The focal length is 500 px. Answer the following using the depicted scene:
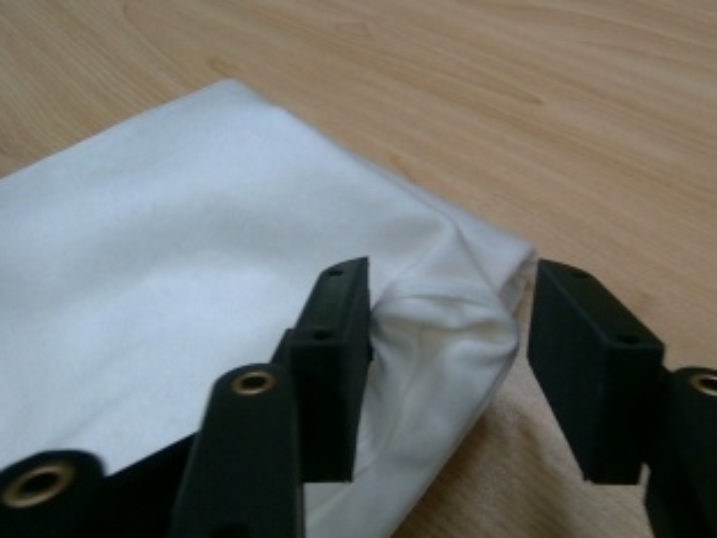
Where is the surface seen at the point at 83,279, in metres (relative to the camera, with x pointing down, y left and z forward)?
(0.003, 0.067, 0.129)

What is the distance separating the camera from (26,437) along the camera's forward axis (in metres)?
0.099

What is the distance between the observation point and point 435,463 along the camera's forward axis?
81mm

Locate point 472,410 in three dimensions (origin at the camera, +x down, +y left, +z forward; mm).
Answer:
(24, -20, 84)

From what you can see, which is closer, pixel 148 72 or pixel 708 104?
pixel 708 104

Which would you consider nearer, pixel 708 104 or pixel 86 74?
pixel 708 104

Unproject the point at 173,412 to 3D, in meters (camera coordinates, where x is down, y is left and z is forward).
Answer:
(0.026, 0.033, 0.092)

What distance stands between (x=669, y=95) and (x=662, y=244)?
7.5 centimetres

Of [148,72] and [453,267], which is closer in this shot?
[453,267]

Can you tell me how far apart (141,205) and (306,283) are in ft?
0.197

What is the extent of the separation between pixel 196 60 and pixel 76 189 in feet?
0.415

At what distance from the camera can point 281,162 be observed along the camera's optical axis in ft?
0.426

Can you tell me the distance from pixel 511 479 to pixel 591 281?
2.05 inches

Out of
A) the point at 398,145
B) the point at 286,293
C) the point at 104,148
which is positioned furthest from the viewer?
the point at 398,145

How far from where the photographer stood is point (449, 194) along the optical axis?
0.165 m

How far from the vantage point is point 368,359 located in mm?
89

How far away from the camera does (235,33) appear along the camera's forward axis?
0.829 feet

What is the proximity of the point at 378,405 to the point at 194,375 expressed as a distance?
0.117 feet

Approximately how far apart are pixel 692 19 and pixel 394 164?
0.507ft

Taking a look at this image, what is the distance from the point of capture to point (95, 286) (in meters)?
0.124

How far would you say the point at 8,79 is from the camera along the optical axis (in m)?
0.257

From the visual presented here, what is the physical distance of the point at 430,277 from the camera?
9.1 centimetres

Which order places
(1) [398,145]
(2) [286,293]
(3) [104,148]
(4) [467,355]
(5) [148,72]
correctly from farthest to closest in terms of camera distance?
(5) [148,72]
(1) [398,145]
(3) [104,148]
(2) [286,293]
(4) [467,355]
